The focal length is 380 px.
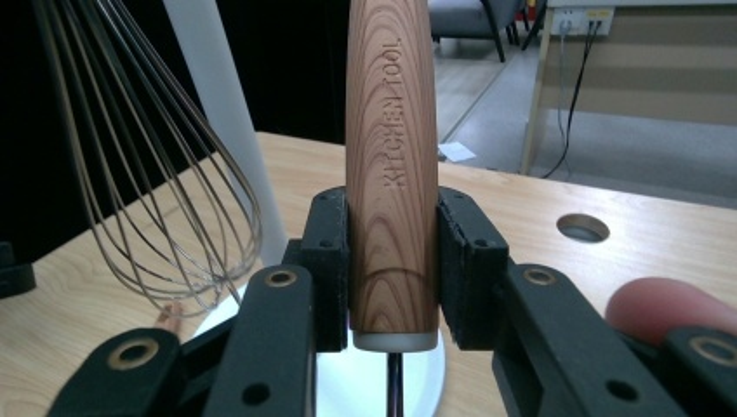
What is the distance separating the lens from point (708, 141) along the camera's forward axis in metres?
1.73

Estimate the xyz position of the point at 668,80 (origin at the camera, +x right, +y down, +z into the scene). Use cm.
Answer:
(95.8, -40.6, 119.4)

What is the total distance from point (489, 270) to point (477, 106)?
7.802ft

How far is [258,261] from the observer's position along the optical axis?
400mm

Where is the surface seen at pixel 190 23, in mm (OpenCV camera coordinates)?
(-69, -72, 146)

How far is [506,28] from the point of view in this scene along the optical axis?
10.610 feet

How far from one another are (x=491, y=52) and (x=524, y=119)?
4.625 ft

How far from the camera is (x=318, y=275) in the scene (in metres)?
0.08

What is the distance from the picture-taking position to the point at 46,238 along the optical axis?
1.02m

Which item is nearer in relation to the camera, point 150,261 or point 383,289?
point 383,289

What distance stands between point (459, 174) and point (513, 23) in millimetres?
3406

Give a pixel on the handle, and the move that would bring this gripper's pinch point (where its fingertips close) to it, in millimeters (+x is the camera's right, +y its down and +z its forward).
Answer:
[391, 148], offset (-3, -21, -18)

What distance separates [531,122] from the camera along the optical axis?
4.780 feet

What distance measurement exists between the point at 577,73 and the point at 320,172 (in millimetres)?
1165

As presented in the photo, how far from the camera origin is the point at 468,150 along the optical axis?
1.86 meters

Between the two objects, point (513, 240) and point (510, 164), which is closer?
point (513, 240)

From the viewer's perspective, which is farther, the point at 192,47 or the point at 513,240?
the point at 513,240

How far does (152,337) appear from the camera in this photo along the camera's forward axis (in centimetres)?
5.9
